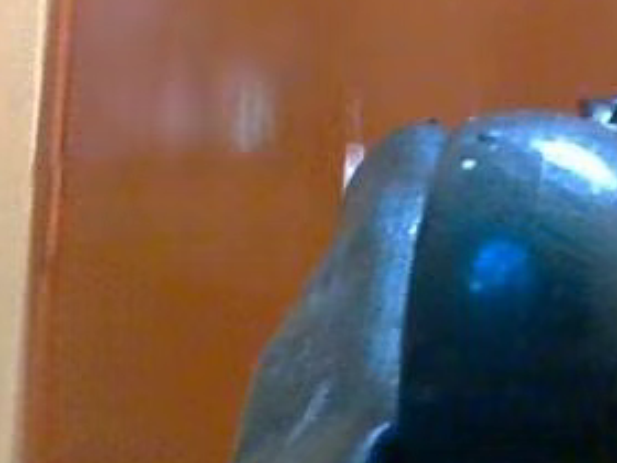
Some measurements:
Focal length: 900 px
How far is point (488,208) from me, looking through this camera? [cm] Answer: 6.0
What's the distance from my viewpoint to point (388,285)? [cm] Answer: 6.8
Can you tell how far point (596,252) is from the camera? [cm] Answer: 5.8
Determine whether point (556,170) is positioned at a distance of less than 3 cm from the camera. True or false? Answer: false
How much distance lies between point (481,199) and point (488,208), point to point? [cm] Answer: 0.1
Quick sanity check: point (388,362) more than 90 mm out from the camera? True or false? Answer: false
